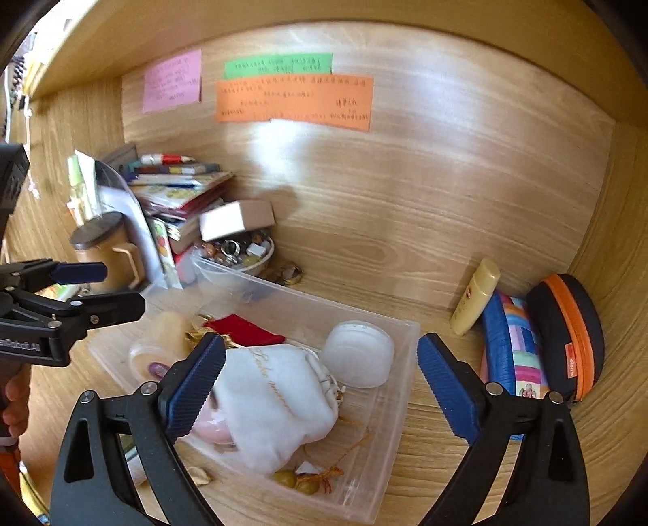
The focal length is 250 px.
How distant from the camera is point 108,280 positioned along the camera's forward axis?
0.812 feet

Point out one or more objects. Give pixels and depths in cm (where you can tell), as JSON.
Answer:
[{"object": "striped blue pencil case", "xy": [514, 347], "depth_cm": 18.8}, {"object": "clear plastic bin", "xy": [400, 388]}, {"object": "yellow bottle", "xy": [476, 295], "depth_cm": 24.8}, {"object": "frosted small tub", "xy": [359, 352], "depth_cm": 20.2}, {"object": "orange-trimmed black case", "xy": [571, 336]}, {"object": "white cloth pouch", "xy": [275, 404], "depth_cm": 14.4}]

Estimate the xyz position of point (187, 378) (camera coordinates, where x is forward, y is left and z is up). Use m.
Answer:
(0.073, 0.046, -0.038)

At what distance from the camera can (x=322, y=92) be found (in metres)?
0.227

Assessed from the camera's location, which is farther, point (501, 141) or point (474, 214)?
point (474, 214)

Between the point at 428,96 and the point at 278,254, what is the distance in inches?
11.39

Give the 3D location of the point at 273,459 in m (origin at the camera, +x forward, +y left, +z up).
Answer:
(0.113, 0.027, -0.111)

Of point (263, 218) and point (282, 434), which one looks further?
point (263, 218)

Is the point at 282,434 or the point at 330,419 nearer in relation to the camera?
the point at 282,434

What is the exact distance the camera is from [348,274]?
0.347 m

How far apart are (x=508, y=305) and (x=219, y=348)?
299 millimetres

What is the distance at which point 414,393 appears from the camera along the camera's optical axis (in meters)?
0.224

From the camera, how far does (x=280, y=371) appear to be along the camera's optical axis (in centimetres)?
17.1

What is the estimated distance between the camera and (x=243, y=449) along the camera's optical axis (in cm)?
11.8

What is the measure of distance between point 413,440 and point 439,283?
20.4 cm

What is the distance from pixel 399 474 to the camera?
0.155m

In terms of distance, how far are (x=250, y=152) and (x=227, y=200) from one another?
85 millimetres

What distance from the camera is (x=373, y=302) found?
0.333m
